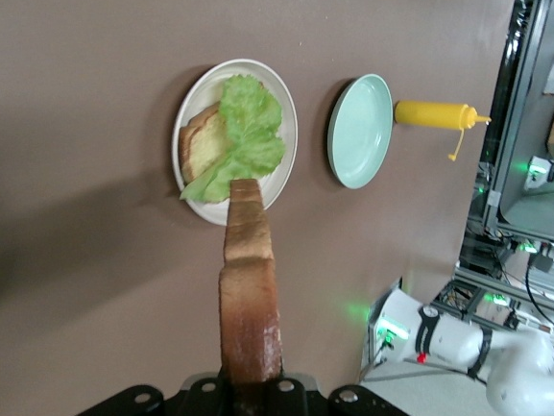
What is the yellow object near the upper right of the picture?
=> A squeeze bottle
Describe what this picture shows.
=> A gripper holds a brown slice of bread over a table with a plate of bread and lettuce, a light green dish, a yellow squeeze bottle, and a white robot arm off to the side.
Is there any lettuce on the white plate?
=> Yes, a green leaf
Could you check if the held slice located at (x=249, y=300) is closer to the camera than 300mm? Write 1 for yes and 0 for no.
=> 1
